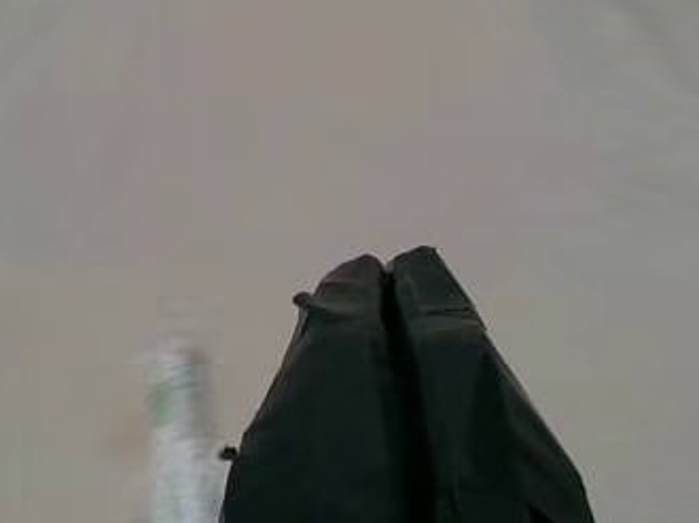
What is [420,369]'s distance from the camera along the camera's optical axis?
78mm

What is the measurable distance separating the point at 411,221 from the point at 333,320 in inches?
14.45

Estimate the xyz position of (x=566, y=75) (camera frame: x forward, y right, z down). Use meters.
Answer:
(0.486, 0.122, -0.106)

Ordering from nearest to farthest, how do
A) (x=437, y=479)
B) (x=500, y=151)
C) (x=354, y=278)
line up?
(x=437, y=479), (x=354, y=278), (x=500, y=151)

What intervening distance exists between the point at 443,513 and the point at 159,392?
369 mm

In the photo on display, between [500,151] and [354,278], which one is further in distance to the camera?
[500,151]

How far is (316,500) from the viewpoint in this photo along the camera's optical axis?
0.221ft

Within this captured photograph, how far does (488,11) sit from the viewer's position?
0.534m

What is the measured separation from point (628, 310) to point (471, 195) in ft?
0.328

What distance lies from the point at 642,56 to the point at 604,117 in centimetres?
5.0

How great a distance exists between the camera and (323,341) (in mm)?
82

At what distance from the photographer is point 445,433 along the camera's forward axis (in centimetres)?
7.2

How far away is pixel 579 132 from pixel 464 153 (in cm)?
6.0

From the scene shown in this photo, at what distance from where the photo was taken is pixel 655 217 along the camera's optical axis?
41.9 centimetres

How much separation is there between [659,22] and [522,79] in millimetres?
85

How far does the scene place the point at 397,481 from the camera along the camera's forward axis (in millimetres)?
70

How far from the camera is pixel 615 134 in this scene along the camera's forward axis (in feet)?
1.488

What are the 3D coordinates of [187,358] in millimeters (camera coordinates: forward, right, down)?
(428, -80, 47)

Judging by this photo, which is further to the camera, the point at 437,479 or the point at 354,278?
the point at 354,278

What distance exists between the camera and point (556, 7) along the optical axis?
52.1cm

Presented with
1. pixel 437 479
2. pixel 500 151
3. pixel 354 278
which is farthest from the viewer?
pixel 500 151

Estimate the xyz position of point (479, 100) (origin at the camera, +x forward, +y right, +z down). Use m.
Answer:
(0.491, 0.074, -0.093)
